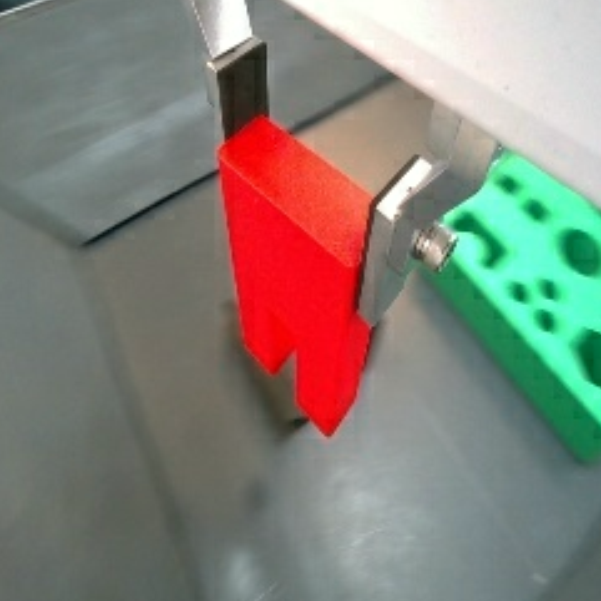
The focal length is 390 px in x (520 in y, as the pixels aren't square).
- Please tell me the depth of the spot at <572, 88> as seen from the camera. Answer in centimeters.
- 5.9 cm.
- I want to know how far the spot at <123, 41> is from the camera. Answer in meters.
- 0.481 m.
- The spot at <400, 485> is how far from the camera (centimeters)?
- 36.9 cm.
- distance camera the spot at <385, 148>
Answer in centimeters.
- 56.8 cm.
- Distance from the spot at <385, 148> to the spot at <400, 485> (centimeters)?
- 35.9 cm.
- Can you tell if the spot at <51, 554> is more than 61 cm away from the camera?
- No.
